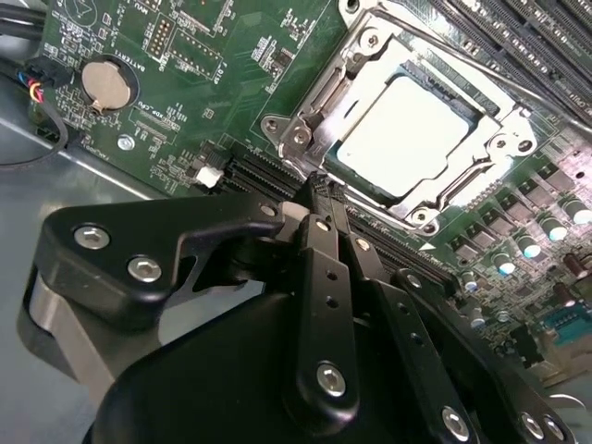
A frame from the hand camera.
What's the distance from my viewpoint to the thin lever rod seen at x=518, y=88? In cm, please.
13.7cm
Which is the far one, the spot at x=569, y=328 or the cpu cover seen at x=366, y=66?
The spot at x=569, y=328
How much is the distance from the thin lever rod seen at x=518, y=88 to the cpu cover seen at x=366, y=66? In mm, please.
58mm
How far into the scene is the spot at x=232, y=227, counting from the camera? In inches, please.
3.8in
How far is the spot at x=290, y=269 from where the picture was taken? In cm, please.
10.3cm
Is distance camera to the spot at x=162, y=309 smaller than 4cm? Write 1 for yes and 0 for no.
0
